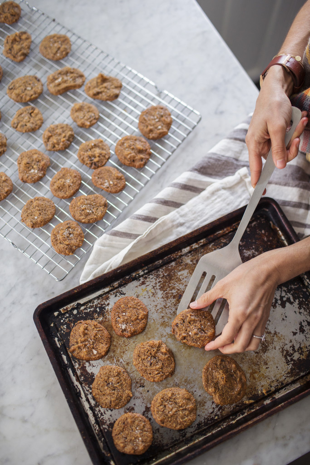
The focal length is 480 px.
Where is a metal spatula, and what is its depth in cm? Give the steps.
Position in the image: (231, 251)
Opposite edges: (179, 313), (297, 110)
Size in pixels = sqrt((297 - 179)^2 + (313 - 110)^2) = 235 px
Actual size: about 34.2 cm
Depth = focal length * actual size / size in pixels = 480 * 34.2 / 235 = 69.9 cm
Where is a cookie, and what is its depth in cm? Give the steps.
Position in the image: (224, 380)
Opposite edges: (213, 356), (234, 403)
Size in pixels = sqrt((234 - 213)^2 + (403 - 356)^2) = 51 px
Actual size: about 7.1 cm
Depth = focal length * actual size / size in pixels = 480 * 7.1 / 51 = 66.8 cm
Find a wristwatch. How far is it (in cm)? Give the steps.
Position in the image: (289, 67)
Opposite edges: (269, 62), (304, 74)
Size in pixels = sqrt((304 - 269)^2 + (74 - 62)^2) = 37 px
Actual size: about 5.4 cm
Depth = focal length * actual size / size in pixels = 480 * 5.4 / 37 = 70.1 cm
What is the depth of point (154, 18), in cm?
92.4
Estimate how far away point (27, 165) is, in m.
0.799
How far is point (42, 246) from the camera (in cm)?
77.8
